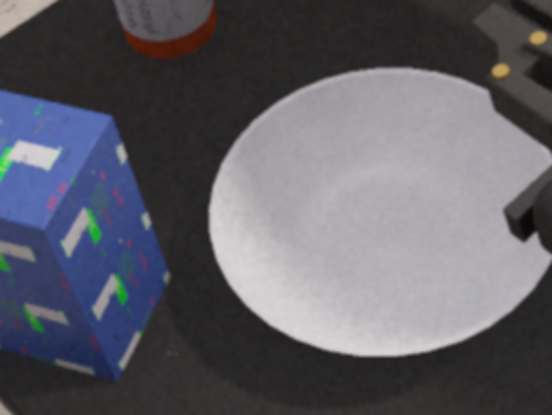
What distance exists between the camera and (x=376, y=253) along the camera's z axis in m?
0.616

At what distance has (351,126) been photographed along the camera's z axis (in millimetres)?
648

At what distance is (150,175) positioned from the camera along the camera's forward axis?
2.201ft

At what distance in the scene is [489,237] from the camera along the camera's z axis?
610 mm

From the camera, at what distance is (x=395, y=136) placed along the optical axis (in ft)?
2.124
